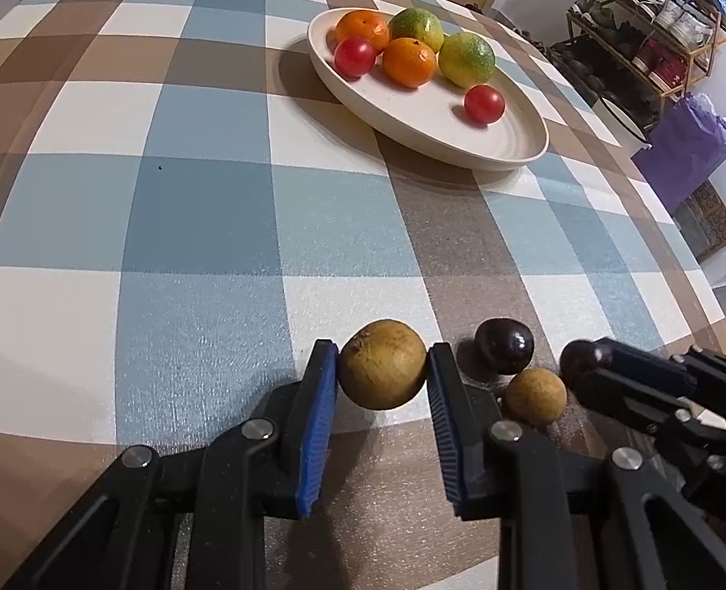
Question: Please tell me the depth of the spot at pixel (71, 247) as seen from the camera.
Answer: Roughly 134mm.

Question: Please tell me the depth of the spot at pixel (576, 130) as seen from the camera.
Answer: Roughly 388mm.

Question: Please tell me the depth of the spot at pixel (616, 171) as seen from the camera.
Answer: Roughly 375mm.

Question: Please tell me the depth of the large brown fruit at pixel (382, 373) as seen from the camera.
Answer: Roughly 117mm.

Question: Please tell me the depth of the spot at pixel (229, 35) as seen from the camera.
Answer: Roughly 247mm.

Question: Please tell me the depth of the spot at pixel (73, 387) as seen from the camera.
Answer: Roughly 112mm.

Question: Depth check: which is nearer the camera, the spot at pixel (140, 151) or the spot at pixel (138, 354)?
Answer: The spot at pixel (138, 354).

